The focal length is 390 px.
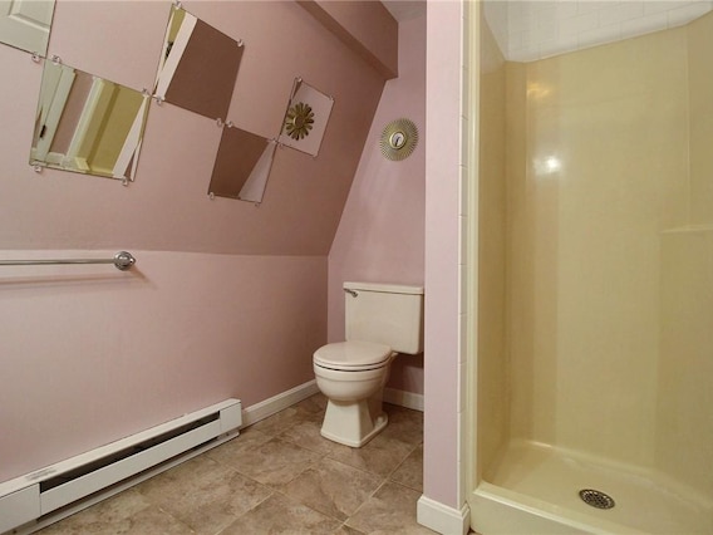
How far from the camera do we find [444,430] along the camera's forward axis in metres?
1.28

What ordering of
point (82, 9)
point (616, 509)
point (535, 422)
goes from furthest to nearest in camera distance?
point (535, 422)
point (616, 509)
point (82, 9)

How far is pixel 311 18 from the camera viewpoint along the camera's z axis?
5.58 feet

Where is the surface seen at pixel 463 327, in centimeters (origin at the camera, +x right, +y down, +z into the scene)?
(35, 19, 127)

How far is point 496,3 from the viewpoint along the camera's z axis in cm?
164

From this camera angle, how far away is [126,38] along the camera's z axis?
122cm

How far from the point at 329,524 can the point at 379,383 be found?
675 mm

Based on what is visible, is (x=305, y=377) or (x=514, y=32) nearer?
(x=514, y=32)

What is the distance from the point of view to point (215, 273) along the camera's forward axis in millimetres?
1890

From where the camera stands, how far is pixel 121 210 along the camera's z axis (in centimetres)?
145

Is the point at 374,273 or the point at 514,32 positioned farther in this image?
the point at 374,273

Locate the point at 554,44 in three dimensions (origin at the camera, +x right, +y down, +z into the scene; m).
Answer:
(0.85, -0.97, 1.71)

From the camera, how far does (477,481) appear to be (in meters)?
1.31

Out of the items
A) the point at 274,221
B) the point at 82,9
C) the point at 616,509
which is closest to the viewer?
the point at 82,9

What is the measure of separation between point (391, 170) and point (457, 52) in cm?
113

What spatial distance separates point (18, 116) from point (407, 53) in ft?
6.25

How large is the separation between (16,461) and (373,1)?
97.5 inches

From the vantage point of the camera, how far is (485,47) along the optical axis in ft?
4.51

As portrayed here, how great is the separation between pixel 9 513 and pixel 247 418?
1.01 meters

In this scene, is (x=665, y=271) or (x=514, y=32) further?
(x=514, y=32)

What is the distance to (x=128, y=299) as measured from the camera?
1.54 meters

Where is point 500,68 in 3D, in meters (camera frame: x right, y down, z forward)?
(0.60, -0.83, 1.63)

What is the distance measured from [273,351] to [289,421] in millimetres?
395
